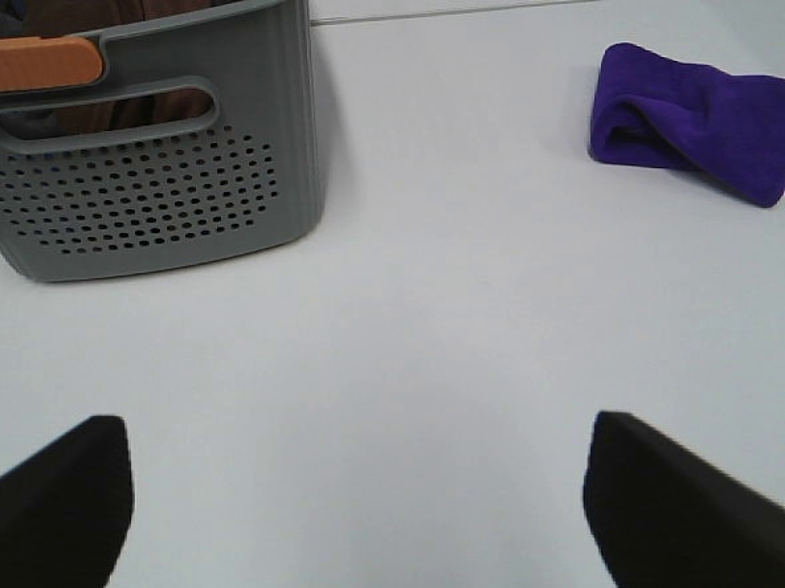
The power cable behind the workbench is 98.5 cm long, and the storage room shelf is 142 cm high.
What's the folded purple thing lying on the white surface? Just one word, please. Cloth
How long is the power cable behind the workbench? The power cable behind the workbench is 98.5 cm long.
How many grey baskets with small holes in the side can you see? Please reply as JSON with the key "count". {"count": 1}
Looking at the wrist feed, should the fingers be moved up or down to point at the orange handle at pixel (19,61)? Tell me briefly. Go up to aim at the orange handle at pixel (19,61).
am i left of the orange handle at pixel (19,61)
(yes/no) No
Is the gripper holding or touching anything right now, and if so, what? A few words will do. Nothing, it's empty
